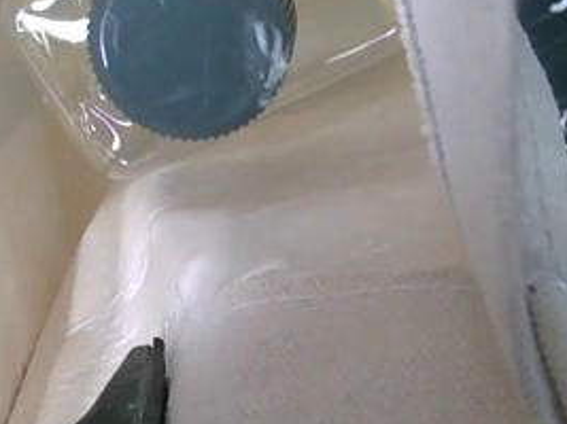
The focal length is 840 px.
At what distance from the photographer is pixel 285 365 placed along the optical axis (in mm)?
102

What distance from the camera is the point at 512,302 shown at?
0.317 feet

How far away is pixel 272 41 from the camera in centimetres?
13.8

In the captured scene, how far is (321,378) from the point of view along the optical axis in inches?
3.91

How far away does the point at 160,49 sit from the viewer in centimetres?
13.8

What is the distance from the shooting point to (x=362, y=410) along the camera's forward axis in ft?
0.309

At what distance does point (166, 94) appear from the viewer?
0.463ft

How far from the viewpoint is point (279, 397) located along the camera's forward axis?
9.8 centimetres
